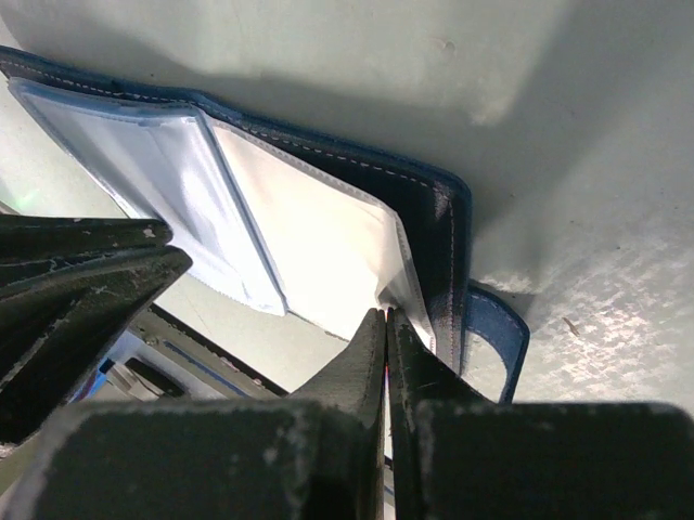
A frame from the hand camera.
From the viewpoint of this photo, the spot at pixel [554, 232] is 92mm away.
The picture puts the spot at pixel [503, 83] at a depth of 75mm.
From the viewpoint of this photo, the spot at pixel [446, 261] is 111mm away.
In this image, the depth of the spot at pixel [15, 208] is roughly 334mm.
